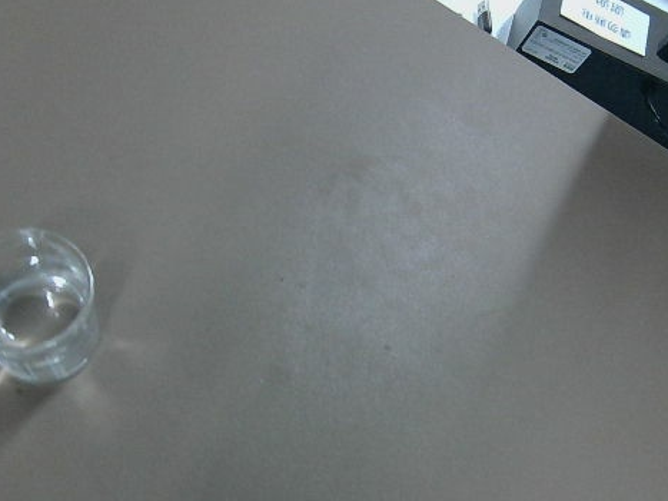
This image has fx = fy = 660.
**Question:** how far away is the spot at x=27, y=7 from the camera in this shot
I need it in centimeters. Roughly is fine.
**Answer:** 38 cm

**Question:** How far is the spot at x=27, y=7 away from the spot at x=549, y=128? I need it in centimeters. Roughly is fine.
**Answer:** 32 cm

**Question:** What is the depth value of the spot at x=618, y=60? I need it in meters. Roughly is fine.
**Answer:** 0.53 m

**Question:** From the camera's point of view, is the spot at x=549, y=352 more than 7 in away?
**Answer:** yes

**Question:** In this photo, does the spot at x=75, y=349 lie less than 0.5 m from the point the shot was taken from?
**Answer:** yes

